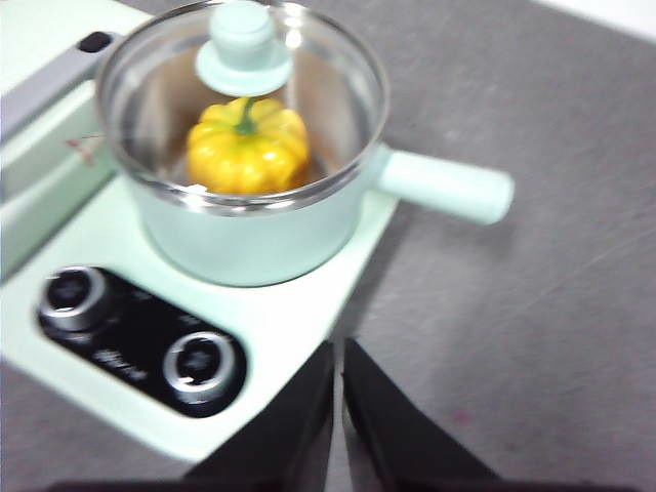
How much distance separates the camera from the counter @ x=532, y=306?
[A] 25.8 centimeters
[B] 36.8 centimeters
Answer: B
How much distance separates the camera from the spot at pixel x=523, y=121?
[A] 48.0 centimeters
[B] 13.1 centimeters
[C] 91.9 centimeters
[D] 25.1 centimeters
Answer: A
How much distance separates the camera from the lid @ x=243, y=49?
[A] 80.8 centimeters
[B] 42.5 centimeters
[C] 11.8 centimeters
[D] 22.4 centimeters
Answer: D
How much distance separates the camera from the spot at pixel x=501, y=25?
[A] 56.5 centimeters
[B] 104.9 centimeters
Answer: A
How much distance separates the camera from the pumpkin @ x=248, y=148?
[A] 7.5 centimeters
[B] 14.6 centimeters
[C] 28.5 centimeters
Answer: C
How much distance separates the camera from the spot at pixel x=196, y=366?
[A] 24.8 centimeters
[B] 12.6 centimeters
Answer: A
